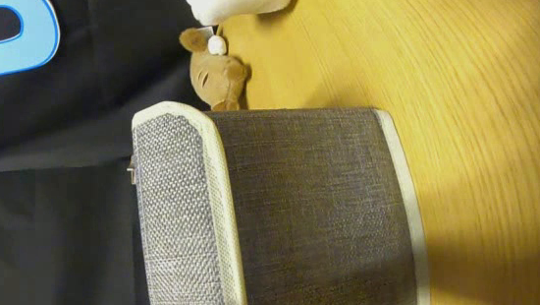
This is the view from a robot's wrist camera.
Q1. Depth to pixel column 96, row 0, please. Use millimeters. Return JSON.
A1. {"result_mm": 498}

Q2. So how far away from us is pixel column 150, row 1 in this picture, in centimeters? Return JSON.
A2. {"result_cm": 55.0}

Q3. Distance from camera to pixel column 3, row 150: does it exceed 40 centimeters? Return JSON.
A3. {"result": true}

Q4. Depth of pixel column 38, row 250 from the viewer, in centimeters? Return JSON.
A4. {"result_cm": 80.1}

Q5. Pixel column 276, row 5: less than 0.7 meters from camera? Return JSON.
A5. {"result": true}

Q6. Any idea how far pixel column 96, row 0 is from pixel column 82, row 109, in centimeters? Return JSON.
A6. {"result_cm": 43.8}

